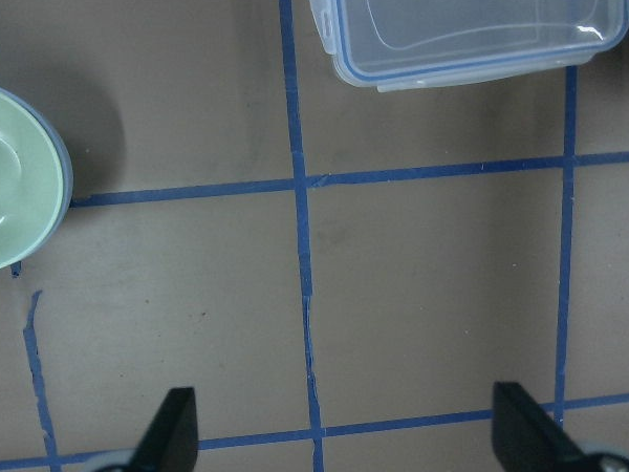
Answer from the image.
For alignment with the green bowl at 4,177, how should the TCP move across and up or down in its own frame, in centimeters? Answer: You'd move 25.5 cm to the left and 6.6 cm up.
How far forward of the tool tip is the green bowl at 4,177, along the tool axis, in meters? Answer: The green bowl at 4,177: 0.239 m.
